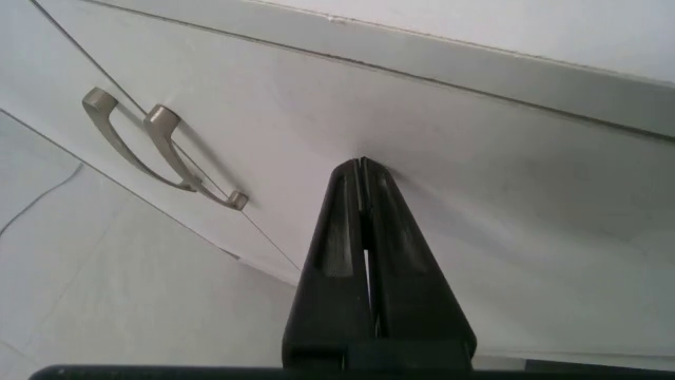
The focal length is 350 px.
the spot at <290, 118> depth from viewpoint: 5.7 in
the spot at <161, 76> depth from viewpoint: 6.3 in
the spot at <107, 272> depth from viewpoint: 40.2 in
